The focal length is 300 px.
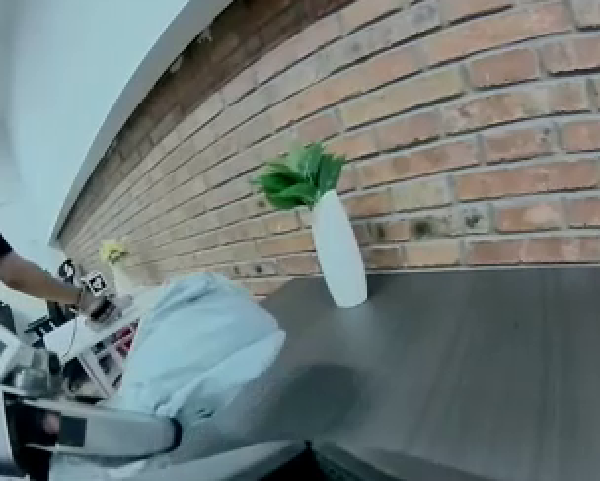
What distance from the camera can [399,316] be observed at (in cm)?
44.1

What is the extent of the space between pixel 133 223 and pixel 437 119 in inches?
54.83

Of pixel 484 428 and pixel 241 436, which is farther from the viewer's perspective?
pixel 241 436

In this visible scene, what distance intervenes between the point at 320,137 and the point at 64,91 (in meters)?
1.331

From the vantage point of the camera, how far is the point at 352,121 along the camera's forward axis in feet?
1.885

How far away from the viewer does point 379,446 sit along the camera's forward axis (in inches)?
8.87

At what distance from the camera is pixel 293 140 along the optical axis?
67.4 centimetres

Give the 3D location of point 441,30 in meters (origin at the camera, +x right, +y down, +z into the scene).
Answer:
(0.222, -0.352, 0.423)

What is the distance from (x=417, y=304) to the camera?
0.456m

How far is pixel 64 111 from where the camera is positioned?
1.216 m

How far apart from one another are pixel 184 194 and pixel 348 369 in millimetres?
869

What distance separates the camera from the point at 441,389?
0.882 ft

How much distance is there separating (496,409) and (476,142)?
41.1cm

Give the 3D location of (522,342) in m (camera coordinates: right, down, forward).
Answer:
(0.264, 0.111, 0.286)

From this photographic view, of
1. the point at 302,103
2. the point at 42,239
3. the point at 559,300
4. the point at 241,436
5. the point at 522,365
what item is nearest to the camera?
the point at 522,365

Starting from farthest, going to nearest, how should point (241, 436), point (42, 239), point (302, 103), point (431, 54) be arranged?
point (42, 239) > point (302, 103) > point (431, 54) > point (241, 436)

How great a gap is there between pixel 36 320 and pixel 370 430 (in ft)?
11.998

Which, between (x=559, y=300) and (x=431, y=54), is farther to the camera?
(x=431, y=54)

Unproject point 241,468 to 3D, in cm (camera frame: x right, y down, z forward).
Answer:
(-1.8, 6.7, 7.2)

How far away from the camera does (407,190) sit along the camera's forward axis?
0.550m

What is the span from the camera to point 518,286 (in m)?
0.398

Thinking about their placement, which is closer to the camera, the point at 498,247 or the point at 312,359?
the point at 312,359

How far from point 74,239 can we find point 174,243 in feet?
6.608
